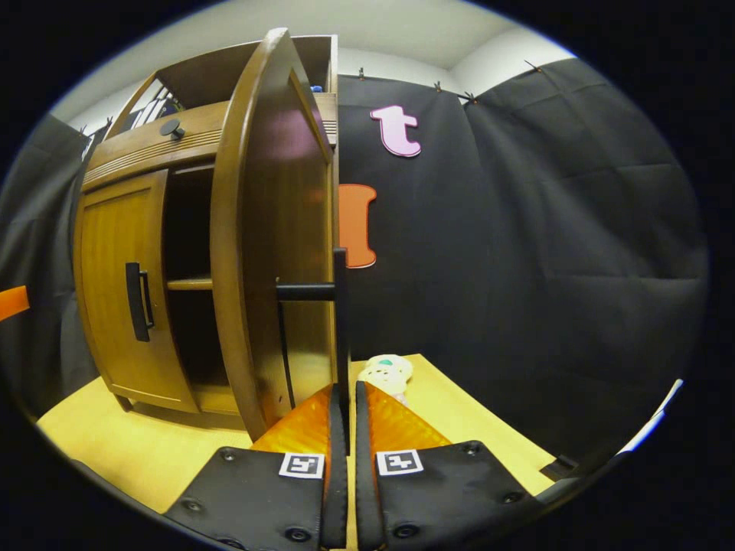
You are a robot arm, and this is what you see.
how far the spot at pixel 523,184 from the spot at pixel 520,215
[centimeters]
My estimate is 13.6 centimeters.
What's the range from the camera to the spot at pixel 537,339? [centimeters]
67.5 centimeters.
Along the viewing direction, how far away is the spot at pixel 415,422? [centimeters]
It's roughly 8.1 centimeters from the lens.
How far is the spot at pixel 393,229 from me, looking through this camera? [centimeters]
About 80.0 centimeters.
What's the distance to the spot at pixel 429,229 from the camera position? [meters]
That's 0.816 meters.
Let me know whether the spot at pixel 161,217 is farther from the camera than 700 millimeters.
Nope.
